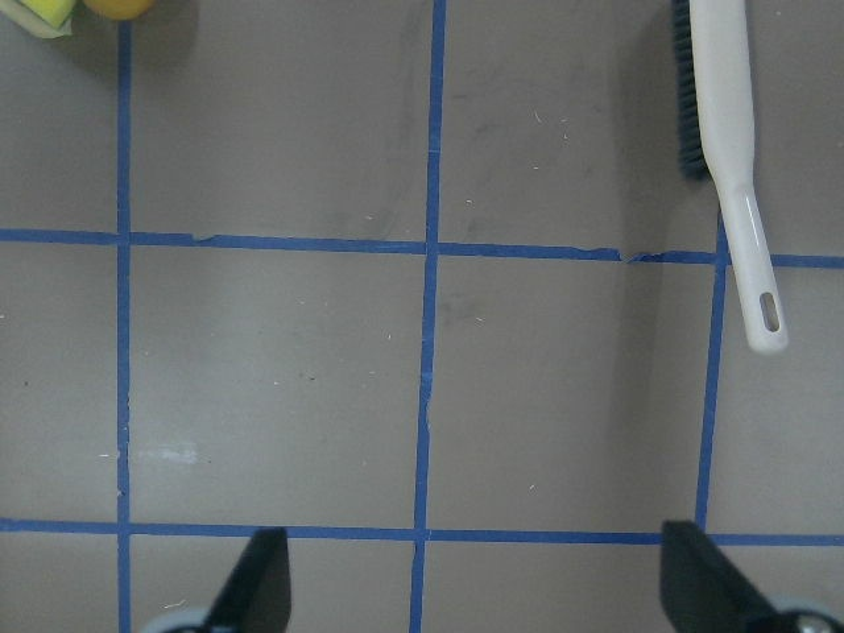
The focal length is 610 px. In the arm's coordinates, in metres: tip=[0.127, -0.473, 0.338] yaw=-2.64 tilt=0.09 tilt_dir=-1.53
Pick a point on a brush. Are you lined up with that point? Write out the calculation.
Brush: pixel (732, 147)
Where the gripper would land: (426, 381)
Gap right in the picture ≈ 0.220 m
Gap up in the picture ≈ 0.169 m
Picture right, in the arm's axes = (cos(yaw), sin(yaw)) = (cos(-2.64), sin(-2.64)) = (-0.877, -0.481)
Picture up, in the arm's axes = (-sin(yaw), cos(yaw)) = (0.481, -0.877)
Move = gap right × picture right + gap up × picture up = 0.220 × (-0.877, -0.481) + 0.169 × (0.481, -0.877) = (-0.112, -0.254) m
Goal = tip + move = (0.127, -0.473) + (-0.112, -0.254) = (0.015, -0.727) m
Length of the move = √((-0.112)² + (-0.254)²) = 0.278 m
Lined up (within 0.02 m)? 0.278 ≥ 0.02, so no
